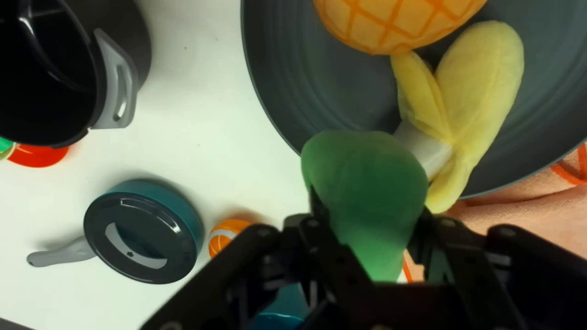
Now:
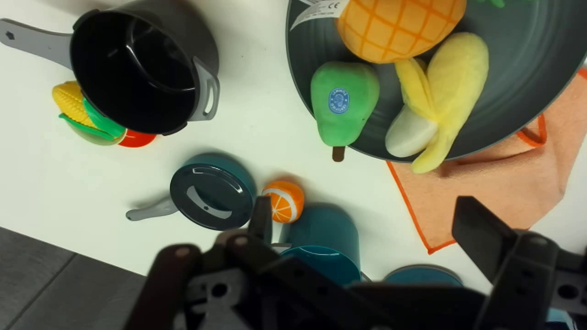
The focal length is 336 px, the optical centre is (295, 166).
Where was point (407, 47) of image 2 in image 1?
[419, 25]
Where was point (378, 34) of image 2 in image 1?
[376, 1]
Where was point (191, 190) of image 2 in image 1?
[111, 230]
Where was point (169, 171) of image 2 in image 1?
[85, 202]
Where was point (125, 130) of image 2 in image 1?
[15, 143]
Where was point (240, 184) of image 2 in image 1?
[178, 222]
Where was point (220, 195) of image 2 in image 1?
[151, 236]
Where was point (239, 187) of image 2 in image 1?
[176, 226]
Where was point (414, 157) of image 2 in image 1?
hidden
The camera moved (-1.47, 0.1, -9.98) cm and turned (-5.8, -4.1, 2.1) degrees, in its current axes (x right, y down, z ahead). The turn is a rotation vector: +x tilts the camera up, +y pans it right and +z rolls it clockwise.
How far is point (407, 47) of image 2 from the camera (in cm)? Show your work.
Same point in image 1: (419, 25)
Lens distortion: small
Corrected for the turn = (419, 25) rotated by (5.8, 4.1, -2.1) degrees = (448, -27)
Parallax in y = -27 − 47 = -74 px
Pixels from centre = -27 − 166 = -193 px
Depth = (focal length × move down − pixels from centre × move ahead) ÷ parallax = (336 × 0.1 − (-193) × (-9.98)) ÷ (-74) = (33.6 − 1926.14) ÷ (-74) = -1892.54 ÷ (-74) = 25.6 cm
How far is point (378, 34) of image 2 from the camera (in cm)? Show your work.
Same point in image 1: (376, 1)
Lens distortion: small
Corrected for the turn = (376, 1) rotated by (5.8, 4.1, -2.1) degrees = (400, -51)
Parallax in y = -51 − 34 = -85 px
Pixels from centre = -51 − 166 = -217 px
Depth = (focal length × move down − pixels from centre × move ahead) ÷ parallax = (336 × 0.1 − (-217) × (-9.98)) ÷ (-85) = (33.6 − 2165.66) ÷ (-85) = -2132.06 ÷ (-85) = 25.1 cm
